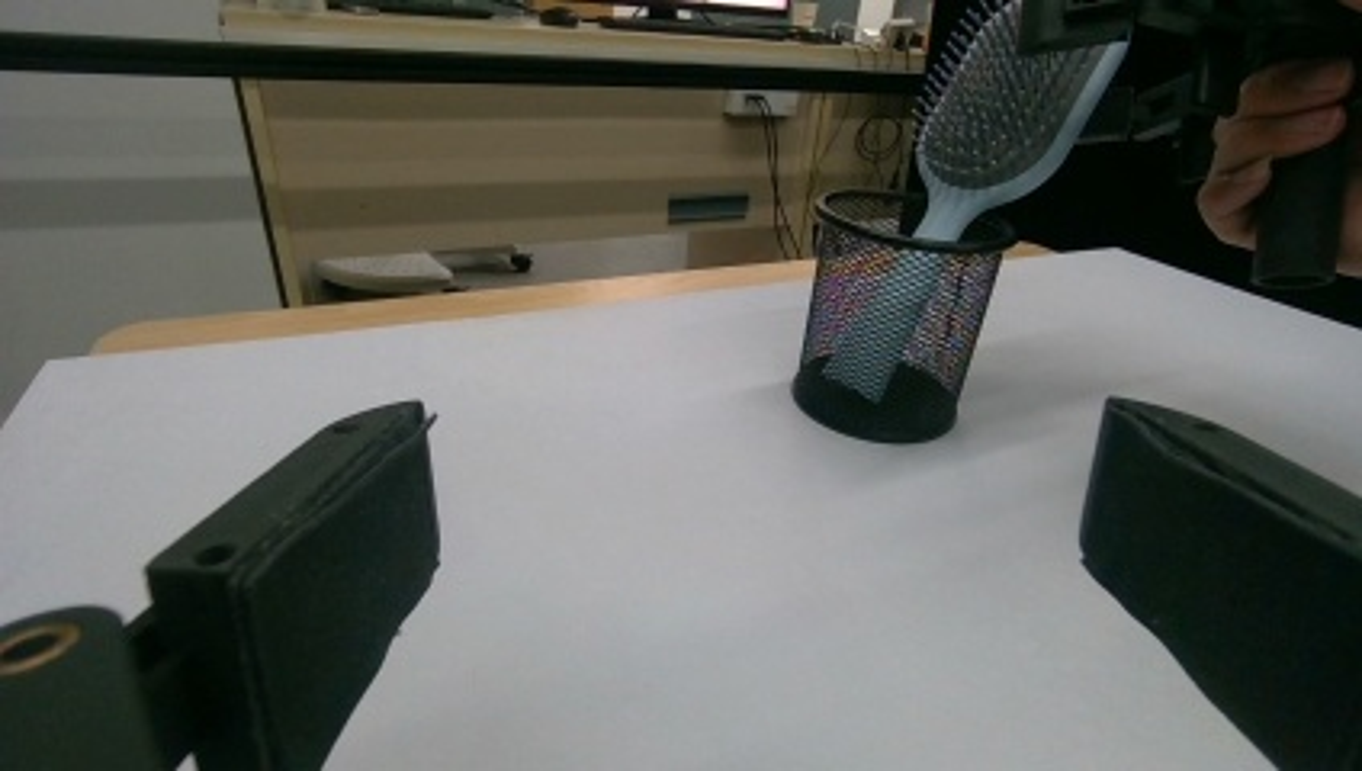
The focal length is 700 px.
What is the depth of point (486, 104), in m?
1.321
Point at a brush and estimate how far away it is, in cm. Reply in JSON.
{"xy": [1003, 104], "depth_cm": 31.8}
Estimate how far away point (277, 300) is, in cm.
128.6
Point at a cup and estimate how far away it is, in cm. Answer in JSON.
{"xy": [901, 284], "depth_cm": 29.1}
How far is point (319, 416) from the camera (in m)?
0.314
